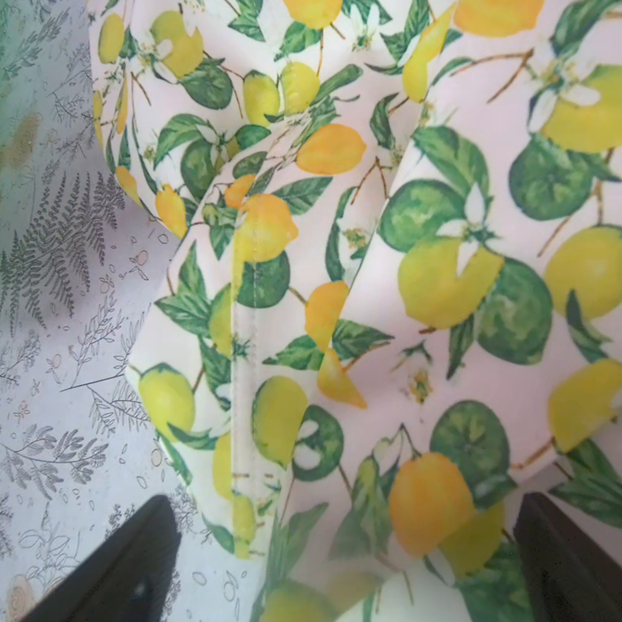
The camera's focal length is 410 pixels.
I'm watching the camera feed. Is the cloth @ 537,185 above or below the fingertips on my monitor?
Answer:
above
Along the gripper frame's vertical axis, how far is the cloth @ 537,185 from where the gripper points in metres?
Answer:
0.065 up
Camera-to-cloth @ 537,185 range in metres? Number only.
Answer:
0.099
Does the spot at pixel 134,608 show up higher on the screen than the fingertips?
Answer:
no
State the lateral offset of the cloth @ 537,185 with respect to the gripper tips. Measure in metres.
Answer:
0.045 right
